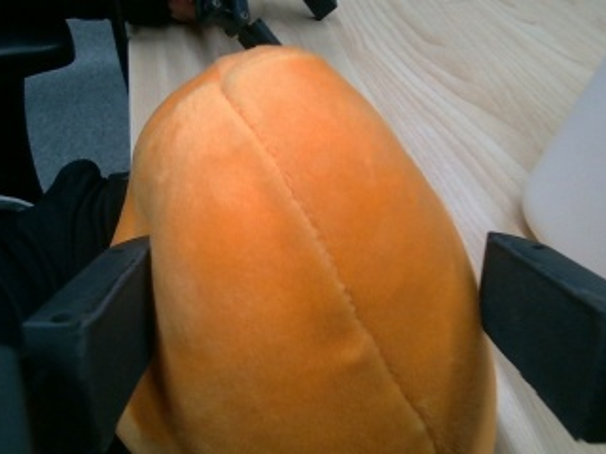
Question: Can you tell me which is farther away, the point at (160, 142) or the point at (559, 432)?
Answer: point at (559, 432)

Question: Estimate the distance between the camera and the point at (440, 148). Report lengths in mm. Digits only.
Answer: 273

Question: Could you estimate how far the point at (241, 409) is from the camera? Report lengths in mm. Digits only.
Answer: 78

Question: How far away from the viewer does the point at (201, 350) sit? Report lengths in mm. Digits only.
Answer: 79

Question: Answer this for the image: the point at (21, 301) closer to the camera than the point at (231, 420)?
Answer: nope

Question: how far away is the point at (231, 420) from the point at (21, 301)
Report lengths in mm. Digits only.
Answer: 221

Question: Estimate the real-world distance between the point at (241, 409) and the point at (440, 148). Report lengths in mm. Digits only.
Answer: 236

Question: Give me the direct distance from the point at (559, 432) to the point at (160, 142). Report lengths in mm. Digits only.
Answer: 192

